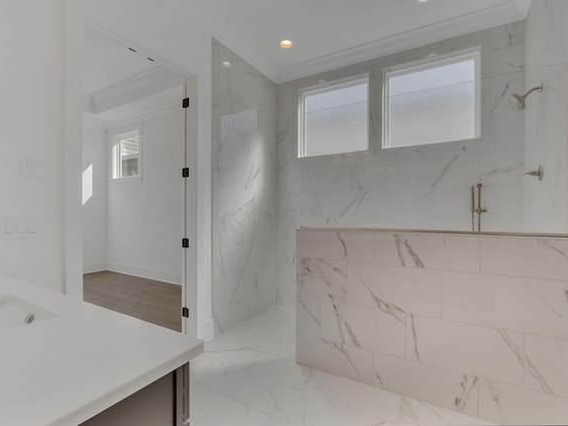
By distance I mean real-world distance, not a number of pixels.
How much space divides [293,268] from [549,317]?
192 centimetres

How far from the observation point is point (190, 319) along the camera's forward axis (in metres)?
2.37

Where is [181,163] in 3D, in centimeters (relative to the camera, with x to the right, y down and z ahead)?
(-147, -72, 414)

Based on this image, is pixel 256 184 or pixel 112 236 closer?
pixel 256 184

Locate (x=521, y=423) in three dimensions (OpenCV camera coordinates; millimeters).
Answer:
(1045, 926, 1272)

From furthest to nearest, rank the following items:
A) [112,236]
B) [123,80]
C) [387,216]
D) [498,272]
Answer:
[112,236] > [123,80] > [387,216] > [498,272]

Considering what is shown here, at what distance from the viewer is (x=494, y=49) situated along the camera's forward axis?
7.65 feet

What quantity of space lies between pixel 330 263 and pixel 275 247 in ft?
4.59

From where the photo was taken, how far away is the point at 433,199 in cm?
194

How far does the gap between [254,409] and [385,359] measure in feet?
2.65

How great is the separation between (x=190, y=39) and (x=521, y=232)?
8.37ft

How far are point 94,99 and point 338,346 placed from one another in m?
4.77

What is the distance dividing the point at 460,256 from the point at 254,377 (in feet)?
4.73

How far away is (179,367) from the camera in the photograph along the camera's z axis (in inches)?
25.3

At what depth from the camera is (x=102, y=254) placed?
4.98 metres

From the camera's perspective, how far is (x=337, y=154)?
238 centimetres

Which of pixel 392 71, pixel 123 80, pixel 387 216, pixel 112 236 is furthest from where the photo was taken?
pixel 112 236

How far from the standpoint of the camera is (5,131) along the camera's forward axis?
1304 millimetres

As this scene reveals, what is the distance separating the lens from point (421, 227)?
175cm

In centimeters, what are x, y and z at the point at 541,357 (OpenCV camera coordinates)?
(114, 64, 128)

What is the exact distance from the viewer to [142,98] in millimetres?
3759

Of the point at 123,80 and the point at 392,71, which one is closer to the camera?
the point at 392,71

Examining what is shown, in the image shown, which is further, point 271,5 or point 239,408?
point 271,5
